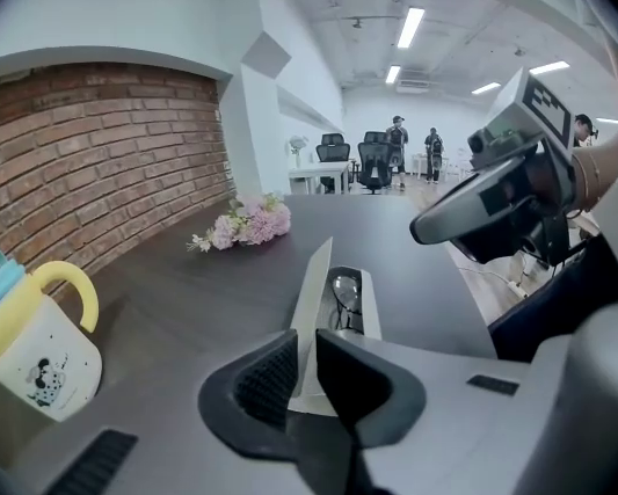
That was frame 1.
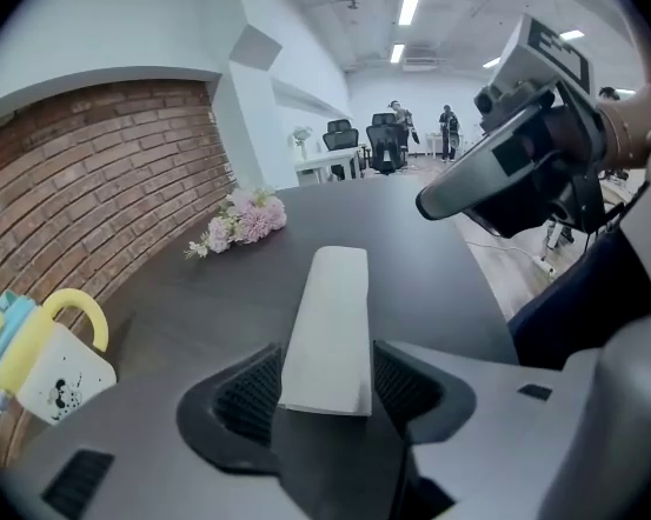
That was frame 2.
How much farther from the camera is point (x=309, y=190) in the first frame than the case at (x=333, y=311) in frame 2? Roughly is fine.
7 ft
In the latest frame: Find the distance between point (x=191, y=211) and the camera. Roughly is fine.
2 ft
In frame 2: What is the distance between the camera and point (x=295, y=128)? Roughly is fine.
5 ft
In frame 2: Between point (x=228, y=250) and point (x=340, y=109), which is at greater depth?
point (x=340, y=109)
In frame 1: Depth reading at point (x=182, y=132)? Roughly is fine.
2 ft
